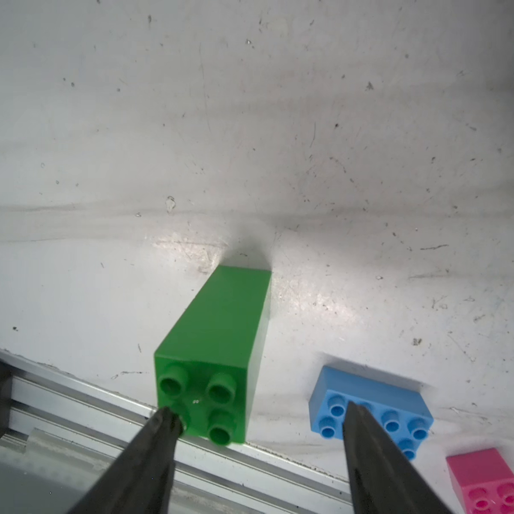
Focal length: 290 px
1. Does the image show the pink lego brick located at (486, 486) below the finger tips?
Yes.
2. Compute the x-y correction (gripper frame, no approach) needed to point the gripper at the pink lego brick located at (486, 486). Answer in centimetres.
Move 13.6 cm right and 10.7 cm down.
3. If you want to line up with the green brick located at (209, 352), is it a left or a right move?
From what I can see, left.
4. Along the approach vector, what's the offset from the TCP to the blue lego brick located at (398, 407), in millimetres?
49 mm forward.
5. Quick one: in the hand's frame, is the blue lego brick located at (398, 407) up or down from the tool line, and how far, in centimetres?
You'd move 5.7 cm down.
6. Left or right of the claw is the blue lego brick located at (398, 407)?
The blue lego brick located at (398, 407)? right.
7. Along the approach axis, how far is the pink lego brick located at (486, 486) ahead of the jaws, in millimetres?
37 mm in the pointing direction.
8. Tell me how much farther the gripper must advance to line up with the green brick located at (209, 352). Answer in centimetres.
1.0 cm along the approach axis.
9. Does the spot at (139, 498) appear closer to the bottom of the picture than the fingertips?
Yes.
